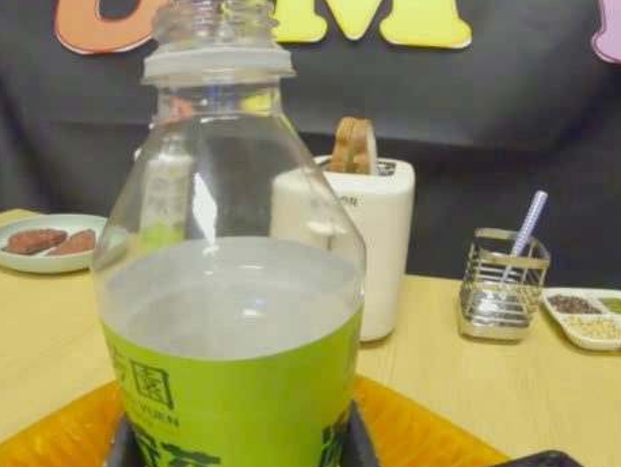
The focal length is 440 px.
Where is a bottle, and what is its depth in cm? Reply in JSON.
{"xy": [225, 280], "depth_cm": 8.7}
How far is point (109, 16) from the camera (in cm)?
72.3
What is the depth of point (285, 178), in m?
0.10
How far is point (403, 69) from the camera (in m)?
0.57
